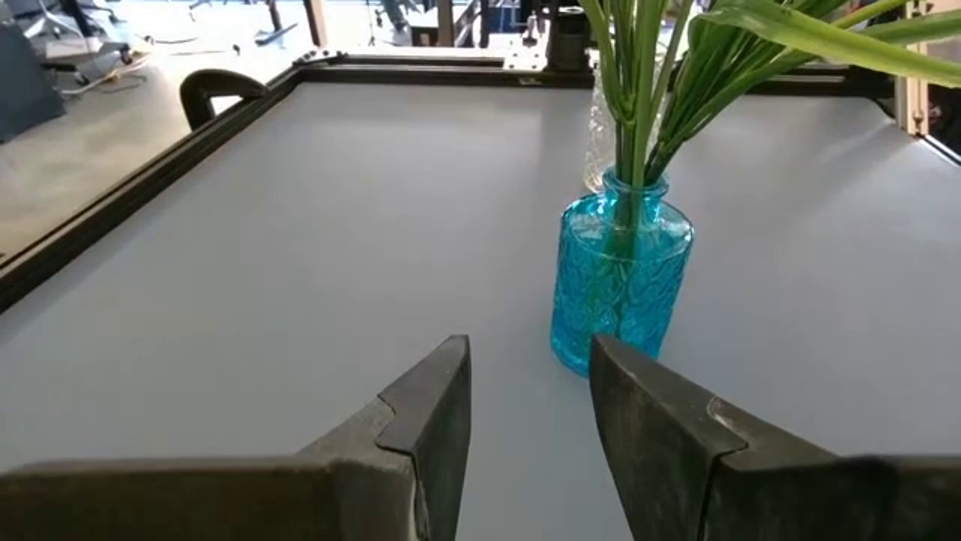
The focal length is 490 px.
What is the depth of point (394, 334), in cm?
30.0
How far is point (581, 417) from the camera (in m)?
0.253
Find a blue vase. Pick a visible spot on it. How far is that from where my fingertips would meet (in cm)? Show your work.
Where the fingertips would meet: at (530, 360), depth ≈ 11.0 cm
Blue vase: at (625, 232), depth ≈ 22.6 cm
Forward = object depth − fingertip depth = 22.6 − 11.0 = 11.6 cm
Right of the fingertips ≈ 5.5 cm
Down from the fingertips ≈ -3.9 cm
Total distance = √(forward² + right² + down²) = √(11.6² + 5.5² + (-3.9)²) = 13.4 cm
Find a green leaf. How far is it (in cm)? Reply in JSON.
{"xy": [783, 24], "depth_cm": 10.7}
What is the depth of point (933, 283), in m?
0.331
